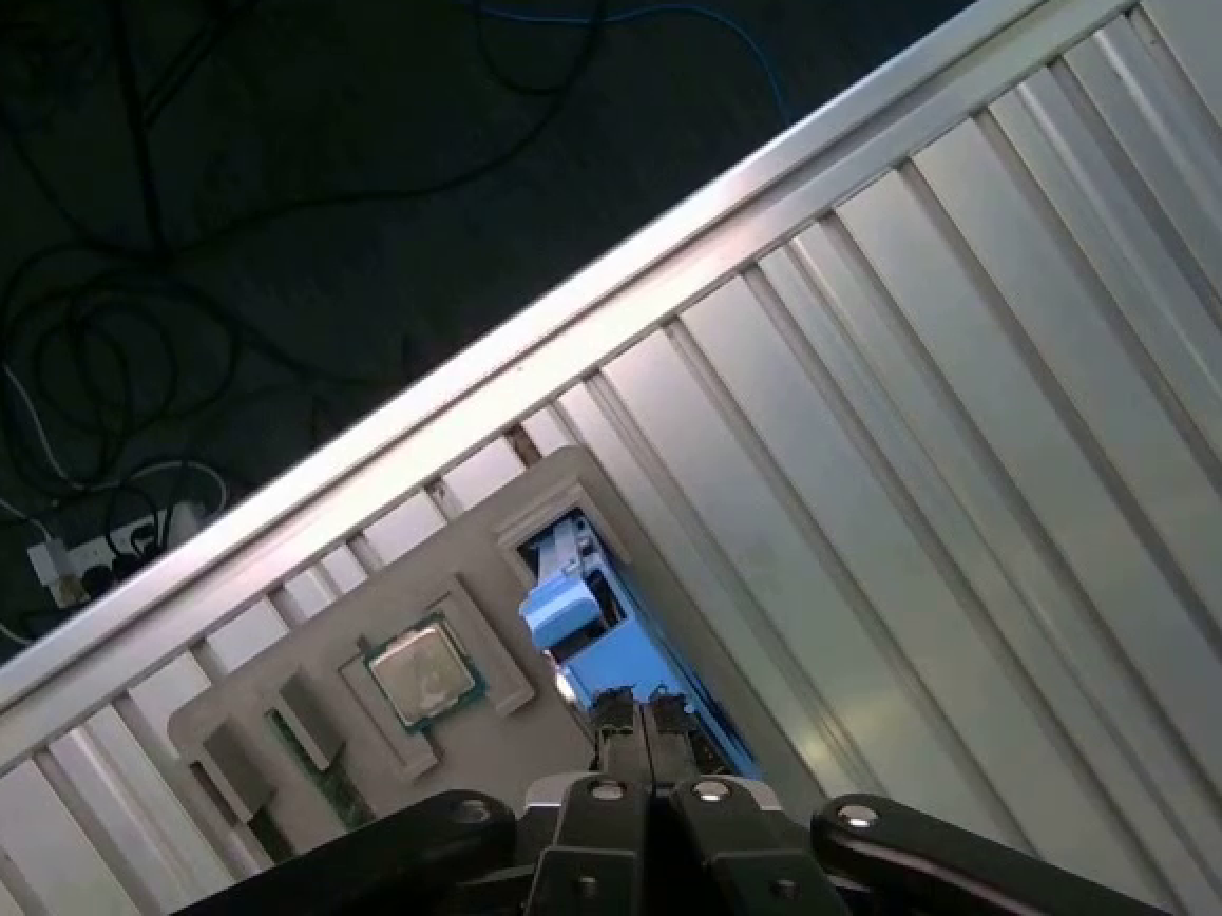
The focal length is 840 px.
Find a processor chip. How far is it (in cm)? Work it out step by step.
Location: (423, 674)
Edge pixels: (399, 636), (445, 709)
Apparent span = sqrt((445 - 399)^2 + (709 - 636)^2) = 86 px
True span: about 3.5 cm
Distance from the camera = focal length * true span / apparent span = 840 * 3.5 / 86 = 34.2 cm
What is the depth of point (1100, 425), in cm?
35.3
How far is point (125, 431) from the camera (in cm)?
115.2
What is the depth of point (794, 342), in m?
0.352
